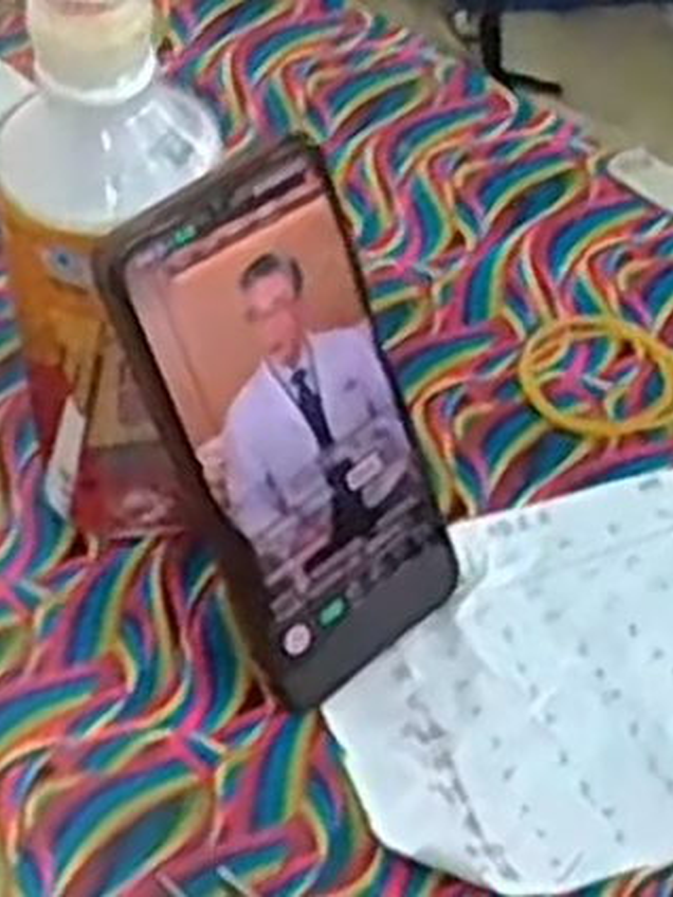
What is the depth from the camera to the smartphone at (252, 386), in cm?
45.7
